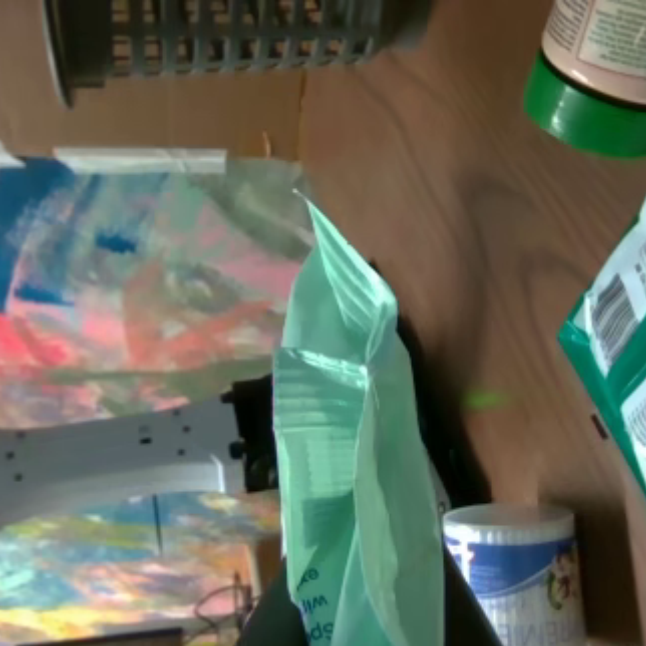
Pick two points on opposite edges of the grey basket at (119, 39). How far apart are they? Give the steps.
True size ≈ 23.6 cm
Edge pixels: (53, 53), (374, 53)
Size in pixels = 374 - 53 = 321 px
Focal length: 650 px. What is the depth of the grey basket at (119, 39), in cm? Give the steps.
Distance from the camera = focal length · true size / size in pixels = 650 · 23.6 / 321 = 47.8 cm
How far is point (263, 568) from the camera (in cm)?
163.3
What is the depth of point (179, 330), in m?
1.151
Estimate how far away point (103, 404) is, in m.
1.214
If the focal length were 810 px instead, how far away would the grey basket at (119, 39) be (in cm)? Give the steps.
Distance from the camera = focal length · true size / size in pixels = 810 · 23.6 / 321 = 59.6 cm
